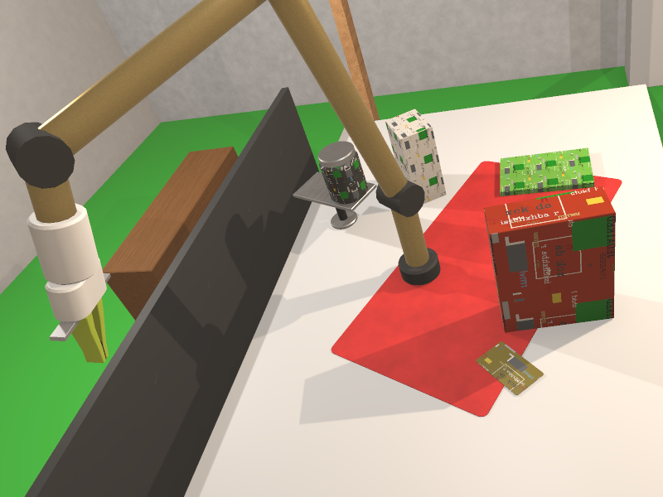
Q1. Please report the distance between the lens and the point at column 603, row 214. Give it in cm.
A1. 75.2 cm

Q2. Please compare the box seen at column 554, row 258 and the book seen at column 546, row 172 and say which is nearer to the camera.
A2. the box

Q3. how far away is the box seen at column 554, row 258 from the jar seen at column 342, row 172
Give it in cm.
A3. 43.7 cm

Q4. Looking at this photo, what's the depth of the point at column 510, row 493? Give it in cm.
A4. 72.9 cm

Q5. Which of the point at column 301, row 180 or the jar seen at column 342, row 172 is the shorter distance from the camera?
A5. the jar seen at column 342, row 172

Q6. How far from the camera would you say the point at column 309, row 351 is? Give it in cm.
A6. 100.4 cm

Q7. Work out how far the point at column 521, row 193 is from the camera's viewpoint. Give it in cm.
A7. 114.8 cm

